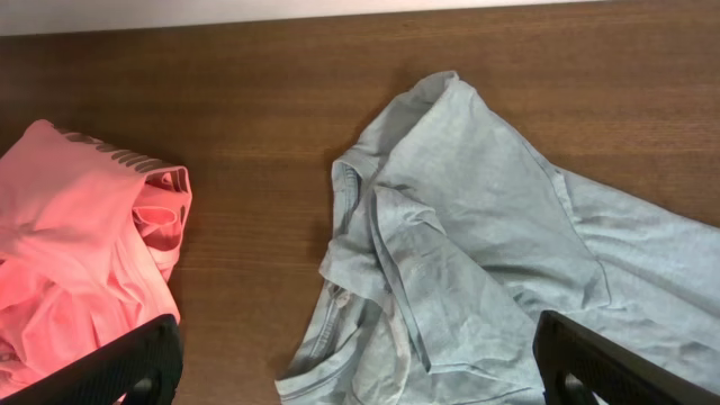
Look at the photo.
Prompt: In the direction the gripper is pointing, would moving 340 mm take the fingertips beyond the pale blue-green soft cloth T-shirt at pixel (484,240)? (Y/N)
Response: Y

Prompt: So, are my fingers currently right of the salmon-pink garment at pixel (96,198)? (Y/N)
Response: Y

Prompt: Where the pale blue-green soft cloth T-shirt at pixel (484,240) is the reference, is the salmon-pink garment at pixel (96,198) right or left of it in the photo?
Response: left

